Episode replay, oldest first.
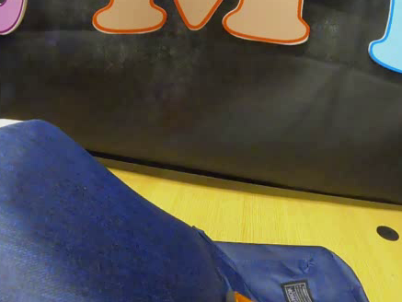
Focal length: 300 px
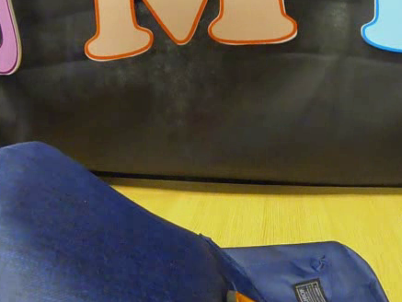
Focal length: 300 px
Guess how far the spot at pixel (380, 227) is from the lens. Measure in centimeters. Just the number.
46.5
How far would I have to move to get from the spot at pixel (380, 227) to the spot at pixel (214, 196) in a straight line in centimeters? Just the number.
34.2
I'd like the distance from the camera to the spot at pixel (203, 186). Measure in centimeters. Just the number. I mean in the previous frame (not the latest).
61.2
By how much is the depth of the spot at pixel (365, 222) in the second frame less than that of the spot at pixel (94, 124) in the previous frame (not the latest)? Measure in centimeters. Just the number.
8.6
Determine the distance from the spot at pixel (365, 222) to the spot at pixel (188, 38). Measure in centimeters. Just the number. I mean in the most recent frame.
49.6
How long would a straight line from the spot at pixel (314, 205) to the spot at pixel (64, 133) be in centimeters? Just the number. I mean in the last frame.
55.7
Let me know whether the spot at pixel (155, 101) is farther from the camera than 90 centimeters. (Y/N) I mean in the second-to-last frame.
N
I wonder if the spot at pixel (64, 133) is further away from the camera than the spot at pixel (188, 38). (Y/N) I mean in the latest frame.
Y
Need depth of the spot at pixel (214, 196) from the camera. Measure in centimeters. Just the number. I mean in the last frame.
60.8
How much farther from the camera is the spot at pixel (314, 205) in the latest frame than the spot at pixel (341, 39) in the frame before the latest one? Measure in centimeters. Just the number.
10.6
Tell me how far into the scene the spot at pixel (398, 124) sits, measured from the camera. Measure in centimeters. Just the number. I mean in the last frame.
49.9
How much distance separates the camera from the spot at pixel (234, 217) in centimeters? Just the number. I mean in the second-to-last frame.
51.8
